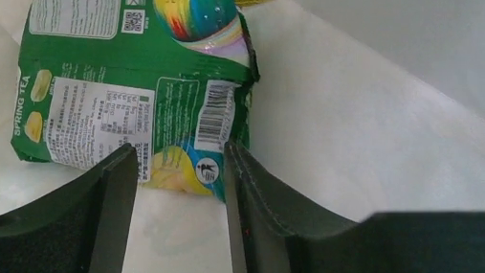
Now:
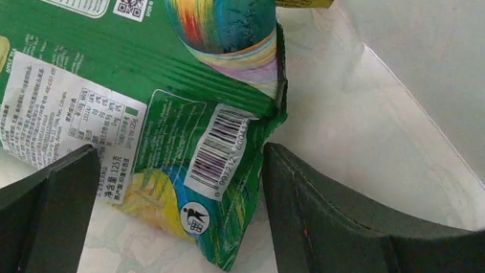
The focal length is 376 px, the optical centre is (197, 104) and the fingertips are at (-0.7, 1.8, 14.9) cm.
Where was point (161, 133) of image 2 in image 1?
[169, 114]
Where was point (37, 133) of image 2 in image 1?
[77, 135]
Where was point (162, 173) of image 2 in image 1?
[176, 147]
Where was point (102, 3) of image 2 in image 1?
[113, 27]
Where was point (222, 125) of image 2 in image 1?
[214, 98]
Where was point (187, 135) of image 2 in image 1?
[189, 112]
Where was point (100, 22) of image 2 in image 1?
[114, 41]
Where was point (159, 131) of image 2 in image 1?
[167, 112]
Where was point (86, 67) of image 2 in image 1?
[108, 75]
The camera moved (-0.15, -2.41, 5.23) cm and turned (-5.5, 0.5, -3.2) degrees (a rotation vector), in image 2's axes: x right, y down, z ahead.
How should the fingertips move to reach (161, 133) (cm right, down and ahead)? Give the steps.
Same point in image 1: (169, 114)
Lens distortion: small
With the camera's turn undone = (169, 114) rotated by (5.5, -0.5, 3.2) degrees = (166, 76)
Parallax in y = 76 − 133 = -57 px
Pixels from centre = 76 − 104 = -28 px
Depth = (focal length × move down − pixels from centre × move ahead) / parallax = (376 × (-2.41) − (-28) × 5.23) / (-57) = (-906.16 − (-146.44)) / (-57) = -759.72 / (-57) = 13.3 cm
Right of the camera = (x − centre x) × depth / focal length = (161 − 197) × 13.3 / 376 = -1.3 cm
Down from the camera = (y − centre y) × depth / focal length = (133 − 104) × 13.3 / 376 = 1.0 cm
Offset = (right, down, depth) − fingertips = (-1.3, 1.0, 13.3) − (-0.7, 1.8, 14.9) = (-0.6, -0.8, -1.6) cm
Would closing now pinch that exact spot? maybe
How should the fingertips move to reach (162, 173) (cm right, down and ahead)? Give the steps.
Same point in image 1: (176, 147)
Lens distortion: small
With the camera's turn undone = (176, 147) rotated by (5.5, -0.5, 3.2) degrees = (171, 109)
Parallax in y = 109 − 173 = -64 px
Pixels from centre = 109 − 104 = 5 px
Depth = (focal length × move down − pixels from centre × move ahead) / parallax = (376 × (-2.41) − 5 × 5.23) / (-64) = (-906.16 − 26.15) / (-64) = -932.31 / (-64) = 14.6 cm
Right of the camera = (x − centre x) × depth / focal length = (162 − 197) × 14.6 / 376 = -1.4 cm
Down from the camera = (y − centre y) × depth / focal length = (173 − 104) × 14.6 / 376 = 2.7 cm
Offset = (right, down, depth) − fingertips = (-1.4, 2.7, 14.6) − (-0.7, 1.8, 14.9) = (-0.7, 0.9, -0.3) cm
Would closing now pinch that exact spot? yes
